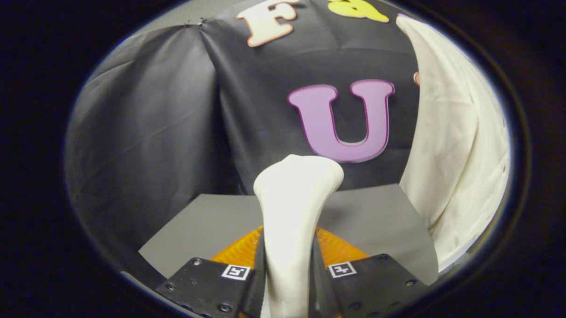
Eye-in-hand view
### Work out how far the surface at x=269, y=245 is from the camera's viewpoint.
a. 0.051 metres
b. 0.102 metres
b

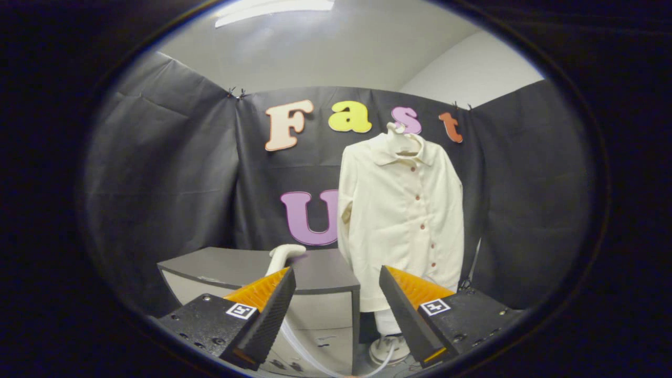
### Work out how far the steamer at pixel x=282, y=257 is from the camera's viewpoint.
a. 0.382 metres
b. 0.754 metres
a

